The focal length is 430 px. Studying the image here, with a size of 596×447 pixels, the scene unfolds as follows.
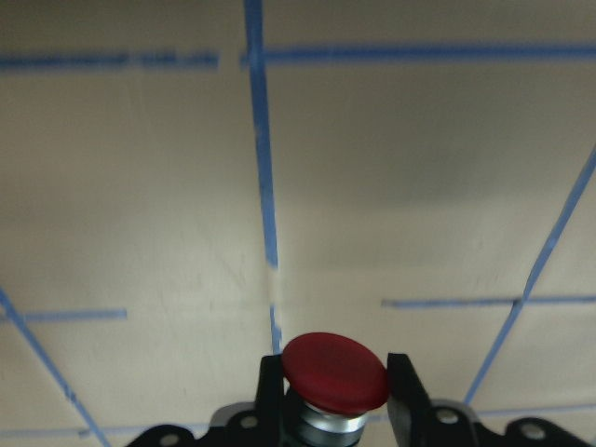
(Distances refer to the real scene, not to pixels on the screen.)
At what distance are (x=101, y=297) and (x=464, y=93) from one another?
0.338 metres

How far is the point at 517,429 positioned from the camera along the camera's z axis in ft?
0.340

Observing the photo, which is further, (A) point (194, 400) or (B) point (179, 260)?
(A) point (194, 400)

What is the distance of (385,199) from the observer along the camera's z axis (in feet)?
1.081

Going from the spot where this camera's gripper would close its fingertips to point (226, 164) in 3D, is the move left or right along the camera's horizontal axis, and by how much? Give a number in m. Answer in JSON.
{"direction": "left", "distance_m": 0.064}

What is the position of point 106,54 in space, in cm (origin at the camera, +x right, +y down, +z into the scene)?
(-11.2, -9.8, 24.8)

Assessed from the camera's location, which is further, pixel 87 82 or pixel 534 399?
pixel 534 399

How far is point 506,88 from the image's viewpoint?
0.275 m

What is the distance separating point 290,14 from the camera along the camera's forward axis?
9.44 inches

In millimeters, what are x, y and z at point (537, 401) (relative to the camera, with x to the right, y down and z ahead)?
(311, 232, 565)

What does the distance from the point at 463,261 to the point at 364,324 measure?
0.117 m

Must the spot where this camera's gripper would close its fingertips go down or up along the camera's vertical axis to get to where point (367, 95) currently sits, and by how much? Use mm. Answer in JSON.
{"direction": "up", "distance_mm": 140}

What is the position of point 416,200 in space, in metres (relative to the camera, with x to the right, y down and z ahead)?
(0.089, -0.019, 0.332)

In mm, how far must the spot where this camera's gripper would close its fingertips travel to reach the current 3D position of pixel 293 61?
183

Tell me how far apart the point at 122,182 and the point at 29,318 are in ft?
0.645

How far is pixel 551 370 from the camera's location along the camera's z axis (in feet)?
1.684

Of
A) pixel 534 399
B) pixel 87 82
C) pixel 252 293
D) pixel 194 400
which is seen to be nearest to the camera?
pixel 87 82

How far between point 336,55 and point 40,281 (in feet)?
1.007

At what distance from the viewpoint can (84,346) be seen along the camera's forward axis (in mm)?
434

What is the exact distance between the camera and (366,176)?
0.314 m

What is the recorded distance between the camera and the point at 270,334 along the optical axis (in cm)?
43.6

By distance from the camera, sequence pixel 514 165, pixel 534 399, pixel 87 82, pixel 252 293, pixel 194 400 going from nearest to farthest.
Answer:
pixel 87 82, pixel 514 165, pixel 252 293, pixel 194 400, pixel 534 399

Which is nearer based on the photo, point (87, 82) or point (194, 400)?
point (87, 82)

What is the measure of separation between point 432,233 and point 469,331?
15.8 centimetres

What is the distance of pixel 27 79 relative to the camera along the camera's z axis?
255mm

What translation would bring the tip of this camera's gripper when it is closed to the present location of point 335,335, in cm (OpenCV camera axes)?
(0.1, -1.5, 0.5)

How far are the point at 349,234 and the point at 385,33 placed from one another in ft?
0.512
